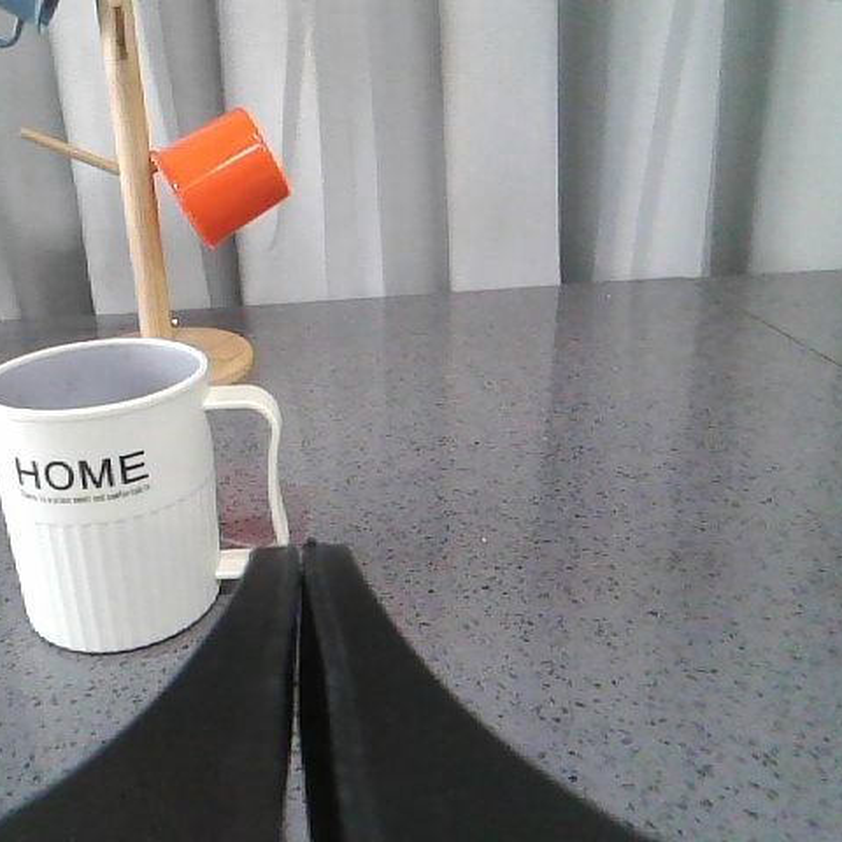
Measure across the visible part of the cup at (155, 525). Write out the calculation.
Real size ≈ 12.1 cm
Opposite edges: (111, 338), (180, 629)
Size in pixels = √((180 - 111)² + (629 - 338)²) = 299 px
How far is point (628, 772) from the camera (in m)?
0.25
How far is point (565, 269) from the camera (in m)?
0.78
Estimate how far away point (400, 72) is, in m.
0.71
